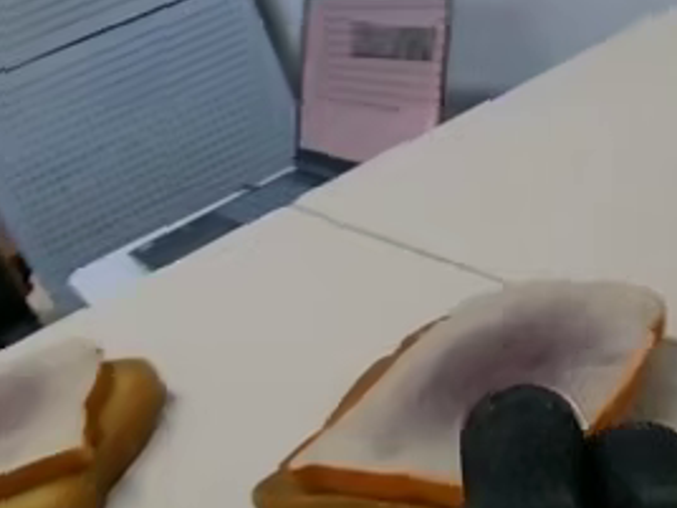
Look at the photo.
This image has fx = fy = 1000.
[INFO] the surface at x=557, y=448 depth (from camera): 8.6 centimeters
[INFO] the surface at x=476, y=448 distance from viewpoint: 9.1 centimeters
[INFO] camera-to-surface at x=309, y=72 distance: 128.6 centimeters
